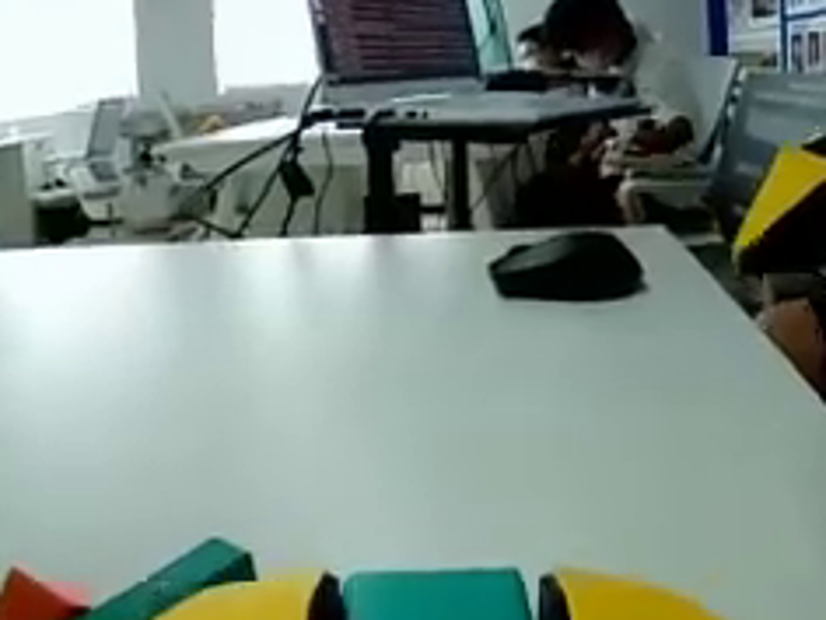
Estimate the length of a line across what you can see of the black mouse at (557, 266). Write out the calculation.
True size ≈ 9.8 cm
Edges: (491, 266), (642, 266)
Size in pixels = 642 − 491 = 151 px
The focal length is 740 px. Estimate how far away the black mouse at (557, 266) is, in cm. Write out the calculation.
Distance from the camera = focal length × true size / size in pixels = 740 × 9.8 / 151 = 48.0 cm
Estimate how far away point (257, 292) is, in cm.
51.7
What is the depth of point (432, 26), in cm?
94.6
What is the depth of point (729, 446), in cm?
26.7
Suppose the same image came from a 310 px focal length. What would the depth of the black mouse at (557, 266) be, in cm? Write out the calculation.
Distance from the camera = focal length × true size / size in pixels = 310 × 9.8 / 151 = 20.1 cm
